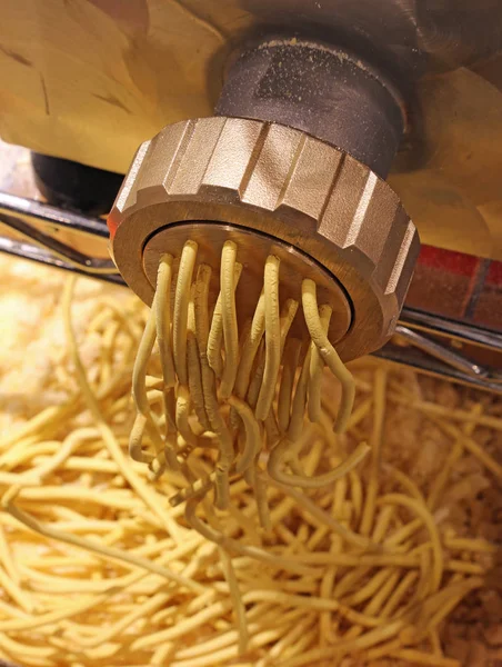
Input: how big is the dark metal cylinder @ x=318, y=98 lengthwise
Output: About 2.2in.
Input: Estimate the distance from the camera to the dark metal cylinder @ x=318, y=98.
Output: About 13.7in.
